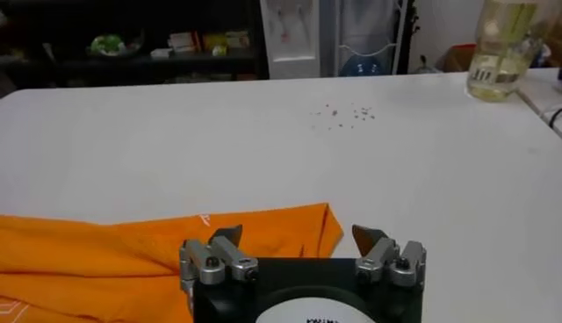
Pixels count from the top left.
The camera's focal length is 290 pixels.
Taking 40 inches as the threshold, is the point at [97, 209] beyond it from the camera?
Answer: no
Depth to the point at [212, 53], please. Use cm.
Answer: 182 centimeters
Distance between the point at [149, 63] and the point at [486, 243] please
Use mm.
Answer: 2004 millimeters
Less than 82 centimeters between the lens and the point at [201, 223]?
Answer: yes
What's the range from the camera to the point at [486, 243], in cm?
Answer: 32 centimeters
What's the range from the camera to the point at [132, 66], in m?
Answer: 1.85 meters
